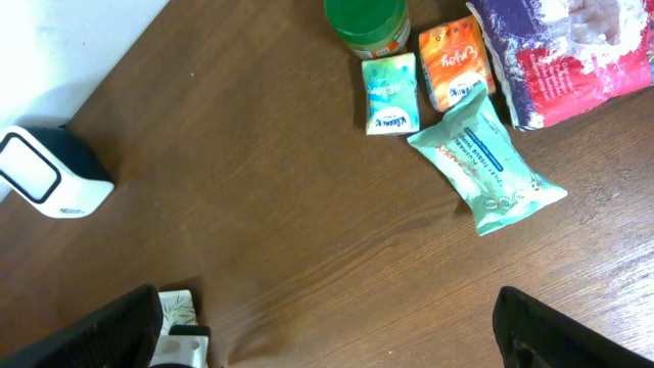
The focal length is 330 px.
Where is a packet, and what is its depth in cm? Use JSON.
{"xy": [505, 192], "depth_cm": 29.0}
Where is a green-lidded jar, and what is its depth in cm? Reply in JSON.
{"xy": [371, 24], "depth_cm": 27.0}
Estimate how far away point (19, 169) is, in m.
0.438
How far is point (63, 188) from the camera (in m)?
0.438
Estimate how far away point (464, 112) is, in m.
0.306
